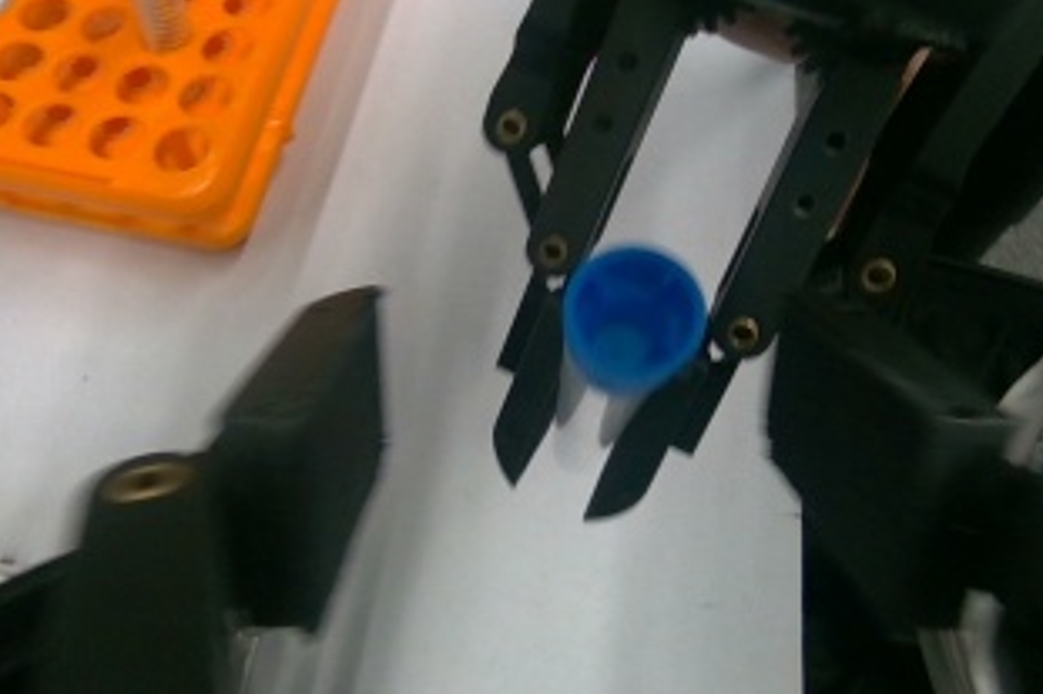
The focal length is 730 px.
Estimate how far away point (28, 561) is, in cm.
22.9
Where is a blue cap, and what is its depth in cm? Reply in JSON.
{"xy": [635, 303], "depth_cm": 10.3}
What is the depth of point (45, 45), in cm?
25.2
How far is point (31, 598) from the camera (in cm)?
6.3
